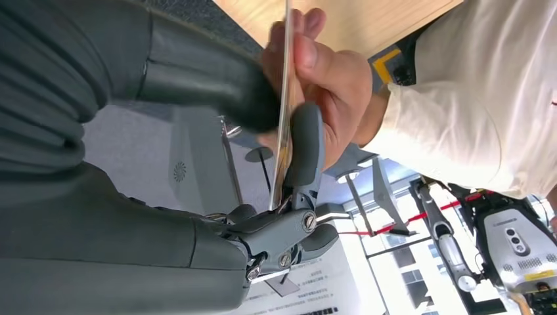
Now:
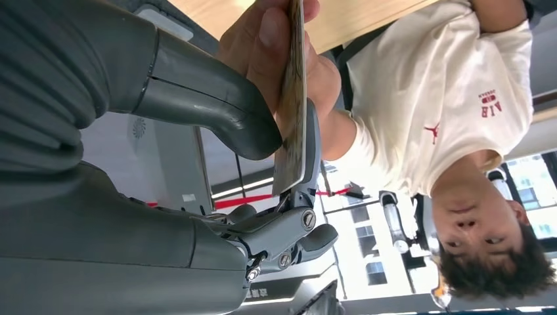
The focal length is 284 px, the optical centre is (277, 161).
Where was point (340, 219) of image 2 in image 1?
[383, 263]
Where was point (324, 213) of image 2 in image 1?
[367, 256]
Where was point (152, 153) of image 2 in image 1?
[192, 195]
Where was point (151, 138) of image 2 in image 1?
[191, 180]
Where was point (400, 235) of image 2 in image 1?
[464, 270]
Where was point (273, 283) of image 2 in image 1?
out of view
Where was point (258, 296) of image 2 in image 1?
out of view
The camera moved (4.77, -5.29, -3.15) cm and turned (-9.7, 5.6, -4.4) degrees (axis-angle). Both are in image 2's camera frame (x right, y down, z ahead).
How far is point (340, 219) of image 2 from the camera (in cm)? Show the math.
Match in image 1: (383, 263)
Lens distortion: small
Without the rotation = (383, 263) rotated by (9.7, -5.6, 4.4) degrees = (343, 215)
Parallax in y = 215 - 219 = -4 px, too small to triangulate
Depth ≈ 466.3 cm
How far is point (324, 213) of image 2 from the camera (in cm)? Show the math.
Match in image 1: (367, 256)
Lens distortion: small
Without the rotation = (367, 256) rotated by (9.7, -5.6, 4.4) degrees = (329, 208)
Parallax in x = 329 - 324 = 5 px, too small to triangulate
Depth ≈ 481.9 cm
